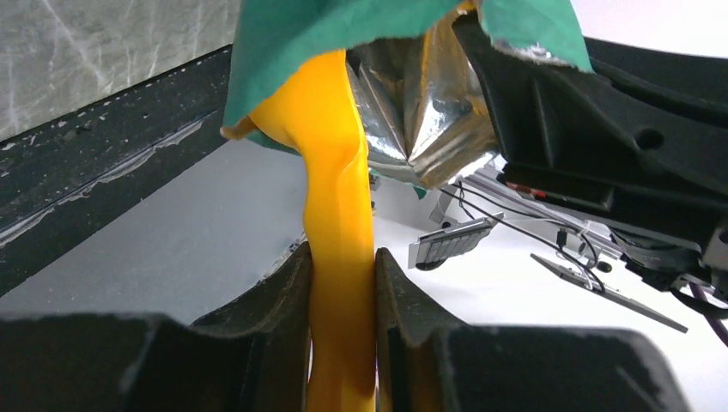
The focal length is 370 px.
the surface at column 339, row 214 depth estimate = 12 cm
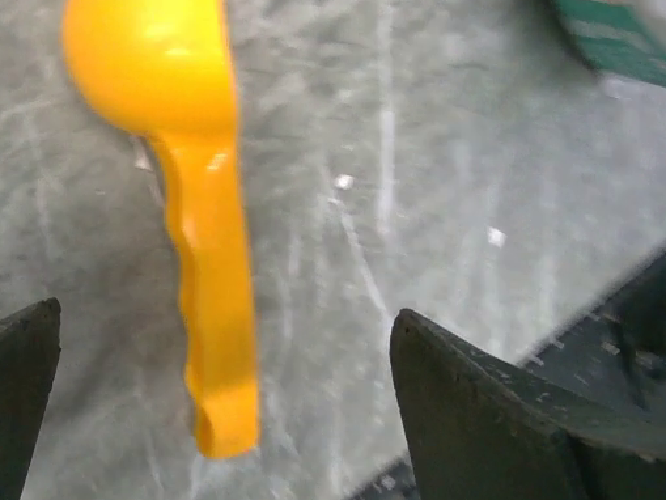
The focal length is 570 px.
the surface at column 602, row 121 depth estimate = 38 cm
